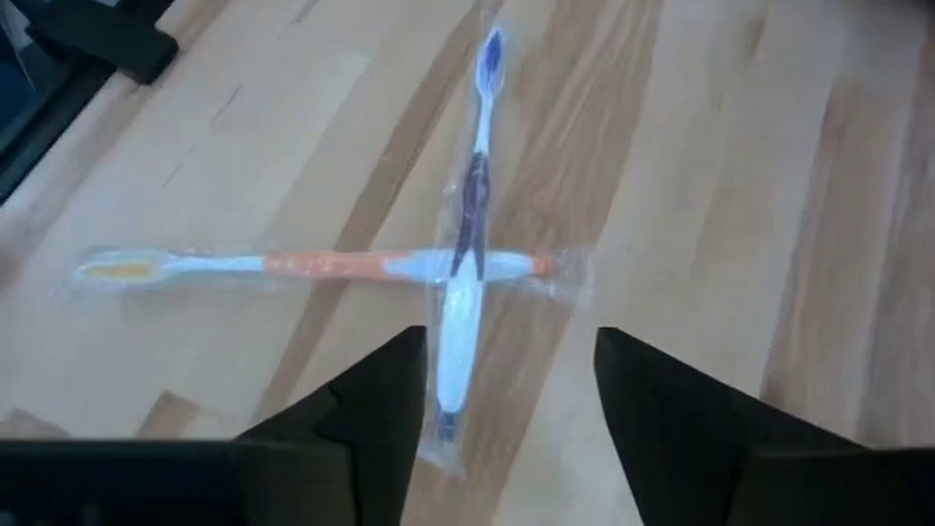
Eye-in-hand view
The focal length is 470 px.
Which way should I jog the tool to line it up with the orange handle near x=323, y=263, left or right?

Left

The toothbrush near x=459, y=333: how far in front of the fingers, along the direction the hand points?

2.4 inches

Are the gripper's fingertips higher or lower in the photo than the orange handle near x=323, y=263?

Lower

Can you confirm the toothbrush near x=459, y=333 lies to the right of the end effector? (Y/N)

N

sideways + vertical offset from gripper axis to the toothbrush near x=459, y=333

0.6 inches left / 1.2 inches down

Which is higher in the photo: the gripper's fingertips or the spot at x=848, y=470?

The gripper's fingertips

